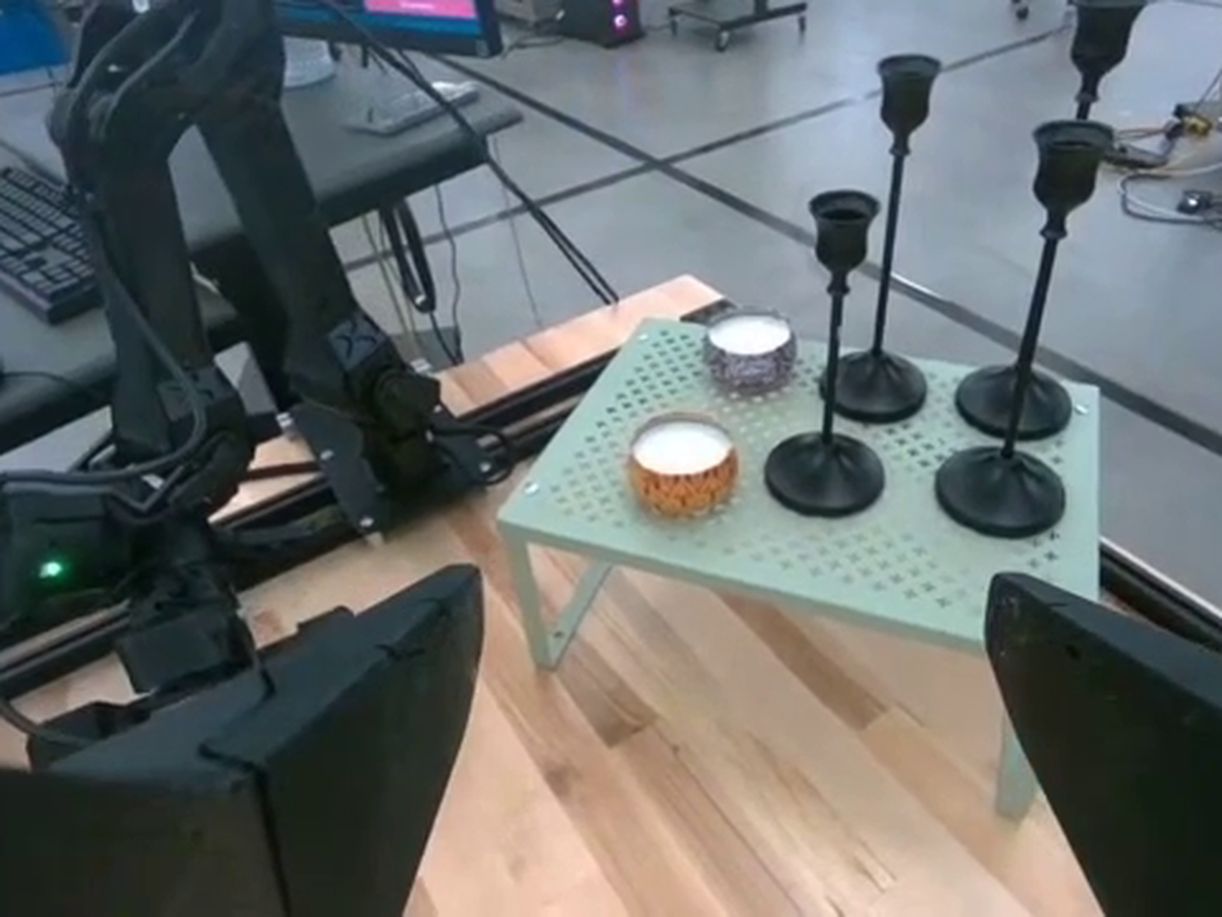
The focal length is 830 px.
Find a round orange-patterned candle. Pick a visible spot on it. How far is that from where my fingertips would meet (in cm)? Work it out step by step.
Where the fingertips would meet: at (742, 602), depth ≈ 10.9 cm
Round orange-patterned candle: at (686, 457), depth ≈ 46.0 cm
Ahead = object depth − fingertip depth = 46.0 − 10.9 = 35.1 cm
Right of the fingertips ≈ 0.3 cm
Down from the fingertips ≈ -2.1 cm
Total distance = √(ahead² + right² + down²) = √(35.1² + 0.3² + (-2.1)²) = 35.2 cm
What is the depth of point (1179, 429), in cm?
205.6
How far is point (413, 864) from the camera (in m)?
0.087
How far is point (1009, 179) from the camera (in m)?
3.172
